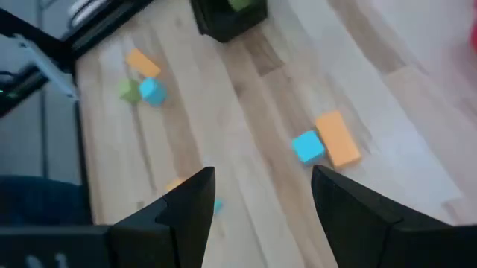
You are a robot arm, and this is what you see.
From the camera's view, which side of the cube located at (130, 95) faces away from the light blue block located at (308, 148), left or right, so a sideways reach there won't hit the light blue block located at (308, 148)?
Left.

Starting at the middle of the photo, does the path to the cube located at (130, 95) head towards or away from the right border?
Away from.

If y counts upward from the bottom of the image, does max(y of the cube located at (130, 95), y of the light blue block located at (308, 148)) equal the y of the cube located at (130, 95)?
Yes.

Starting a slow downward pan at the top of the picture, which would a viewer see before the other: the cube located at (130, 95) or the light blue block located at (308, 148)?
The cube.

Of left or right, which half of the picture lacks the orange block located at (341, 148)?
Left.

